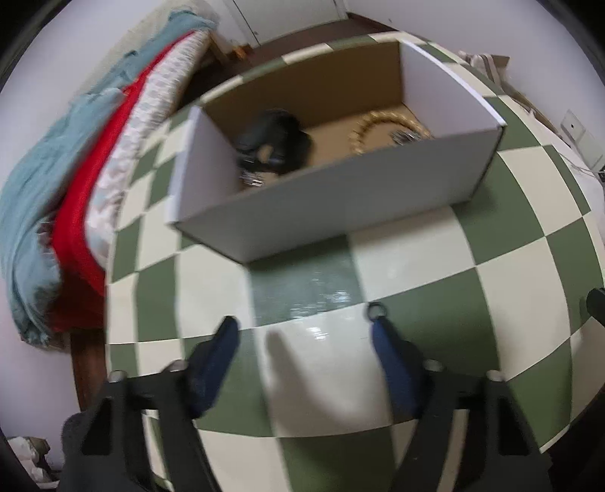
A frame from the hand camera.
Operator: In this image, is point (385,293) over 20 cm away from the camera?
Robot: No
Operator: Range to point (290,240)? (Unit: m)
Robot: 0.145 m
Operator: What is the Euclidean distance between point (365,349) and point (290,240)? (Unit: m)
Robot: 0.081 m
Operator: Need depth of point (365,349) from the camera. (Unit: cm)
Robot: 12.6 cm
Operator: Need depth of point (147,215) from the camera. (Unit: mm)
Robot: 237 mm
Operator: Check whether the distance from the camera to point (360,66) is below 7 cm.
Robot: No
